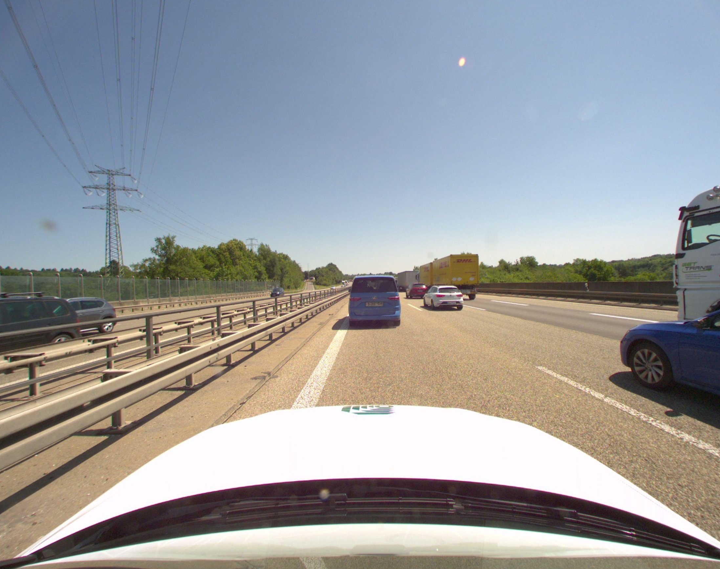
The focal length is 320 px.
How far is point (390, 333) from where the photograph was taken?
9.76 meters

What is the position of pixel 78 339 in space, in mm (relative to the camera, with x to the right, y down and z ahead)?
(-5009, 960, 5744)

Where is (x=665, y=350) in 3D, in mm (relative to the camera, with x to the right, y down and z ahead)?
(4147, 887, 4277)

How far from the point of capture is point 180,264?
77936 millimetres

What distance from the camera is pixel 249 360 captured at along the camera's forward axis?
20.2 feet

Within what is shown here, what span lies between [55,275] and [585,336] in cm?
3450

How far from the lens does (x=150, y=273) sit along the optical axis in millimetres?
76727

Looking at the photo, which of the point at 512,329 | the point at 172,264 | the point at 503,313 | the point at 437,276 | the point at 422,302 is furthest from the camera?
the point at 172,264

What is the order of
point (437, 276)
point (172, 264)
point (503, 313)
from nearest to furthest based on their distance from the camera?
1. point (503, 313)
2. point (437, 276)
3. point (172, 264)

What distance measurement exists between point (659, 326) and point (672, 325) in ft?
0.52

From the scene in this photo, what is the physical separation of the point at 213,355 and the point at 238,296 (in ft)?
183

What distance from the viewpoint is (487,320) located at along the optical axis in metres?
12.8

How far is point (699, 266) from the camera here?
688 centimetres

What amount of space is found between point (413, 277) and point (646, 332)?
182ft

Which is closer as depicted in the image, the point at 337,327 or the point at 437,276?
the point at 337,327

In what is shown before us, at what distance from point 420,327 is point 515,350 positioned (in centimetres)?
421

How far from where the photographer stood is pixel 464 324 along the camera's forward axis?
1150 centimetres

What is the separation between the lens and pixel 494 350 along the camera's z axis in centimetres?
711

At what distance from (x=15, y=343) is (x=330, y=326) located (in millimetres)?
8003

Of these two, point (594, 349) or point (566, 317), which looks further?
point (566, 317)

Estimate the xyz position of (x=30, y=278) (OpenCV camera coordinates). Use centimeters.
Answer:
(-2384, -42, 2336)

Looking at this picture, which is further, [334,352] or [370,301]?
[370,301]

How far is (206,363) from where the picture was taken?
4.47m
